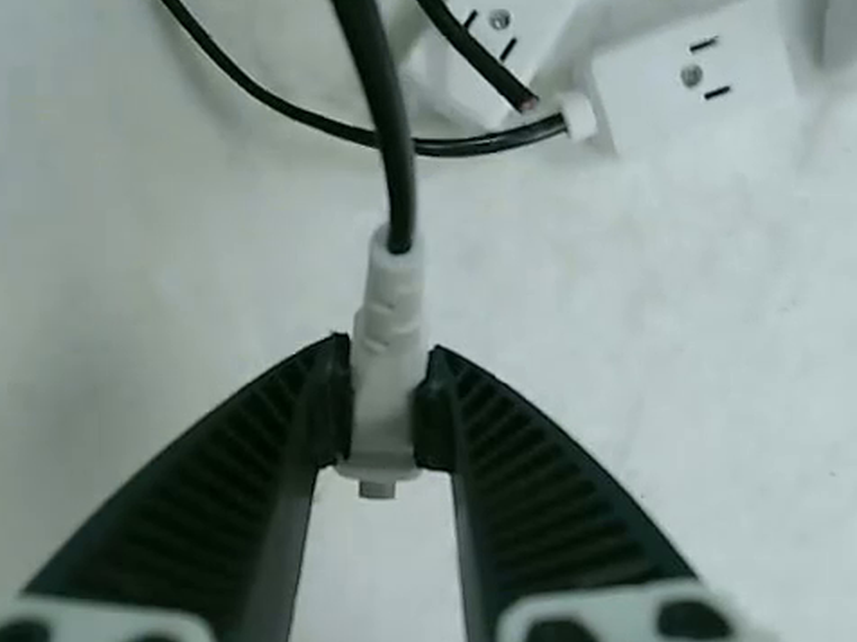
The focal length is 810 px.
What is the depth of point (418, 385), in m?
0.13
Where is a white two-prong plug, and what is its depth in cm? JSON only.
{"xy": [387, 319], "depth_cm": 12.3}
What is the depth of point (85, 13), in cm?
23.7
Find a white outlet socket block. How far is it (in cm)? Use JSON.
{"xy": [701, 62], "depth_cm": 20.8}
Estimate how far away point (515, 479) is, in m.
0.10
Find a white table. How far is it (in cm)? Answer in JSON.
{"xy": [69, 231], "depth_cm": 23.6}
